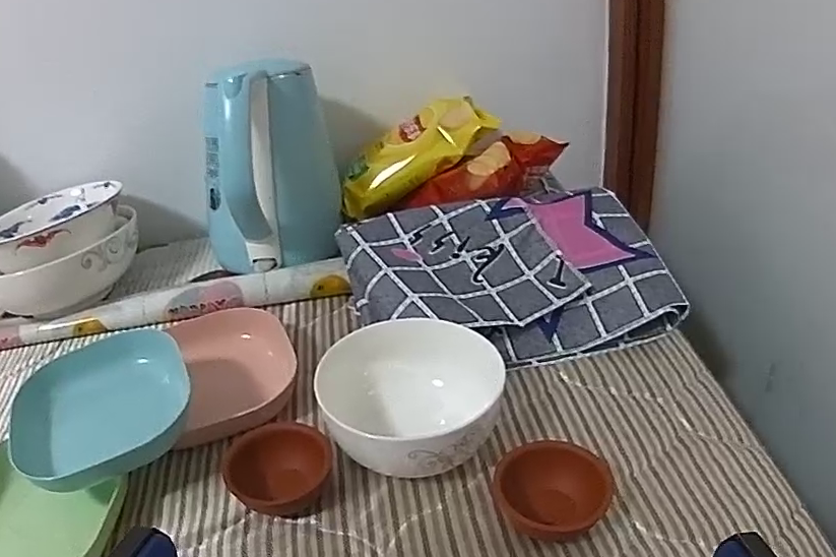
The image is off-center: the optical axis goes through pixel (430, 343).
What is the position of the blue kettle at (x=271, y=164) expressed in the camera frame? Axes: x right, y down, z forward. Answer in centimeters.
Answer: (-16.1, -17.8, 55.0)
